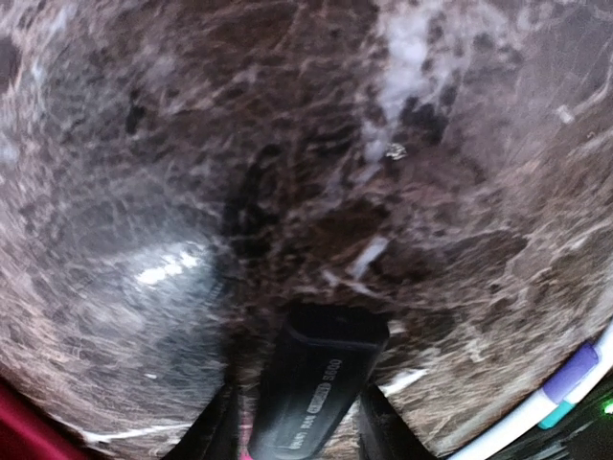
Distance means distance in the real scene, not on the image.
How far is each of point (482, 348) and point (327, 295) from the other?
58 millimetres

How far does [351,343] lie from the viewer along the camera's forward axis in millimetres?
70

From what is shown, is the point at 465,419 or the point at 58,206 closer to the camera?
the point at 58,206

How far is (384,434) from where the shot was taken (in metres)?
0.065

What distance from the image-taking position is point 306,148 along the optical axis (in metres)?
0.053

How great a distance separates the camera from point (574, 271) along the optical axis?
0.072m

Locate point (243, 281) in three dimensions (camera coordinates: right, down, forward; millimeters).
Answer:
(-11, 11, 68)

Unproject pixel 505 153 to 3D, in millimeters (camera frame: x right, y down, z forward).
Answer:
(40, -15, 54)

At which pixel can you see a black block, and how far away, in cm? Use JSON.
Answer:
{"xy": [321, 379], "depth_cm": 7.5}

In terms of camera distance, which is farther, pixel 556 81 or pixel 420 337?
pixel 420 337

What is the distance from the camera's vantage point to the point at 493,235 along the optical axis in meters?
0.064

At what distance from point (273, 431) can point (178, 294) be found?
5.4 cm

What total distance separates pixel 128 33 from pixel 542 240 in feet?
0.317

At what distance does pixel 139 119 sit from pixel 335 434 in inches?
5.06

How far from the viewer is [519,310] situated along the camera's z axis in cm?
7.9

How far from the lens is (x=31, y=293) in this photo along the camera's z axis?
71mm

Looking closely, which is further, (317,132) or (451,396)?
(451,396)

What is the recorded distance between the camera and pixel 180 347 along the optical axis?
0.266 feet
